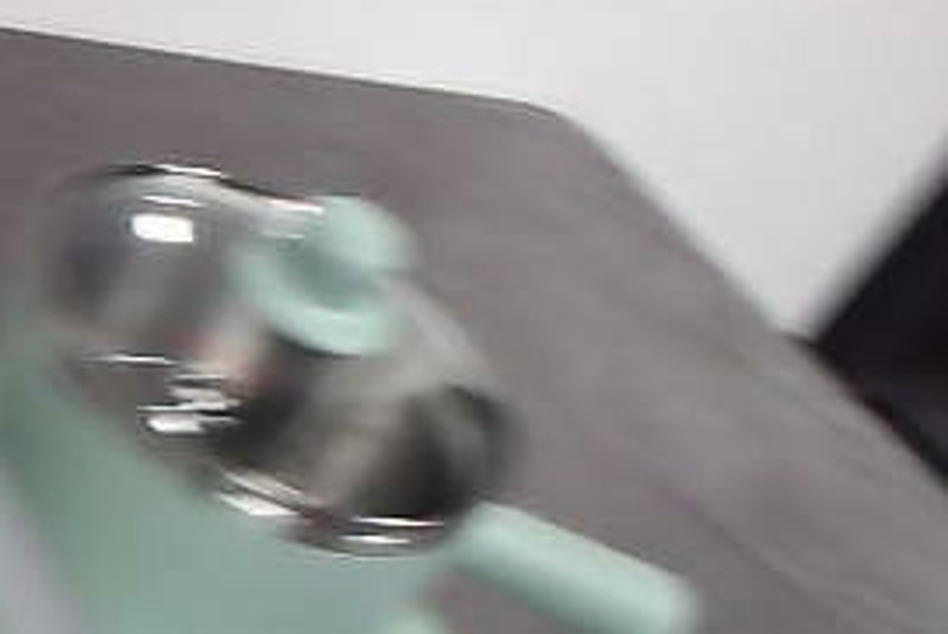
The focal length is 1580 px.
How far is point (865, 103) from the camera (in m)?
1.43
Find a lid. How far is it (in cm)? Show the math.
Pixel: (253, 331)
Endpoints: (51, 230), (504, 457)
Apparent size = √((504 - 51)² + (457 - 230)²) = 507 px
Actual size ≈ 14.9 cm
Depth = focal length · actual size / apparent size = 1580 · 14.9 / 507 = 46.4 cm
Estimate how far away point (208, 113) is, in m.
0.89
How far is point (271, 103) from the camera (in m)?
0.94
